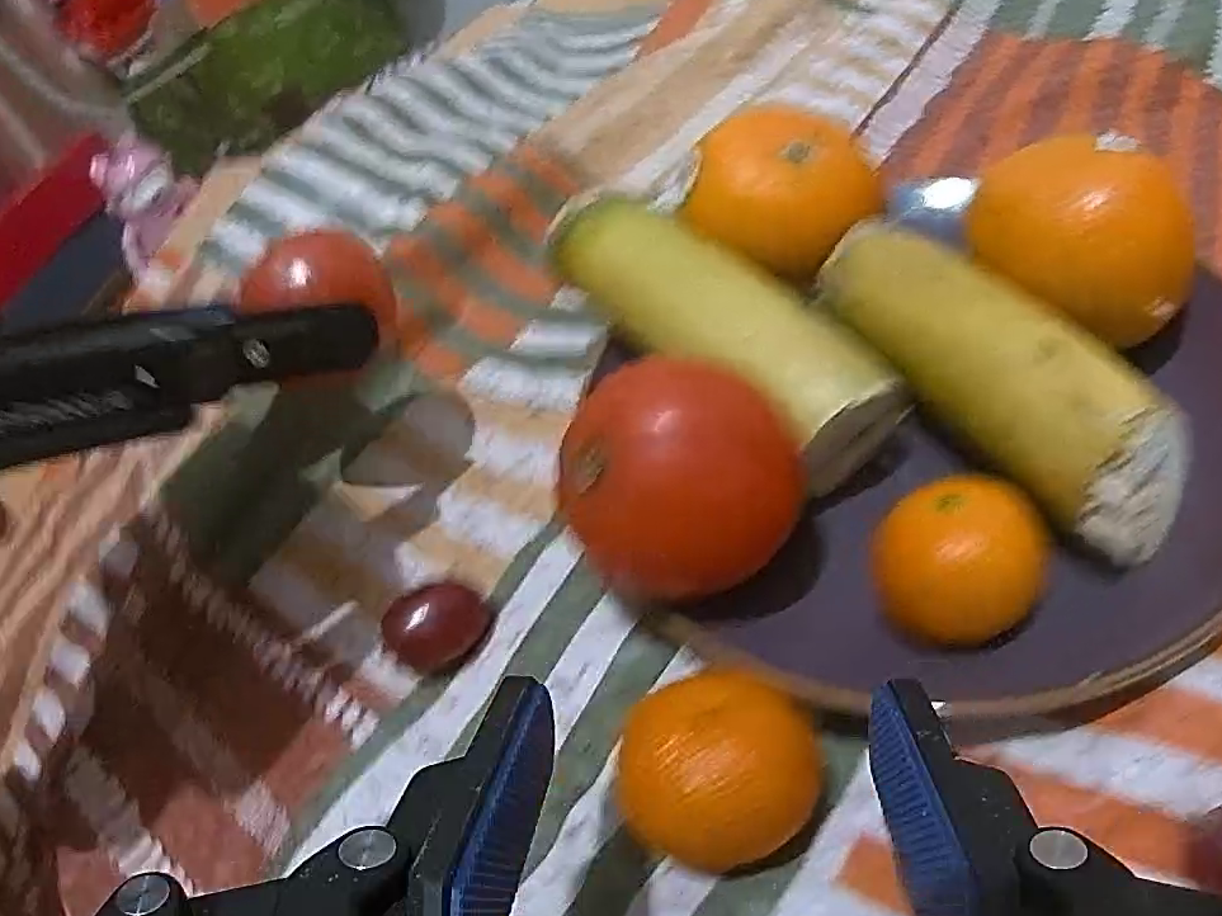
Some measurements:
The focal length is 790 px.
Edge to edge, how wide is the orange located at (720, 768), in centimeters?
Around 3.7 cm, I'd say.

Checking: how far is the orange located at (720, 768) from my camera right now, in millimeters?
It's 125 mm away.

